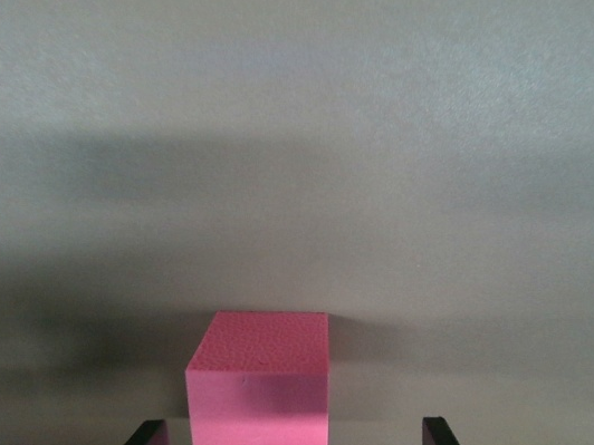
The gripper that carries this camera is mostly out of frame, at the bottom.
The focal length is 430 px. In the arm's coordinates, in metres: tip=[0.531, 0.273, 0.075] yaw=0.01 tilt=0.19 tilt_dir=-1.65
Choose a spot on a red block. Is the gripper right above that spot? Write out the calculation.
Red block: at (261, 412)
Where the gripper would land: (299, 398)
Error right in the image ≈ -0.016 m
Error up in the image ≈ -0.006 m
Image right, in the arm's axes = (cos(yaw), sin(yaw)) = (cos(0.01), sin(0.01)) = (1.000, 0.010)
Image up, in the arm's axes = (-sin(yaw), cos(yaw)) = (-0.010, 1.000)
Move = error right × image right + error up × image up = -0.016 × (1.000, 0.010) + (-0.006) × (-0.010, 1.000) = (-0.016, -0.006) m
Goal = tip + move = (0.531, 0.273) + (-0.016, -0.006) = (0.515, 0.267) m
Length of the move = √((-0.016)² + (-0.006)²) = 0.017 m
Lined up (within 0.02 m)? 0.017 < 0.02, so yes
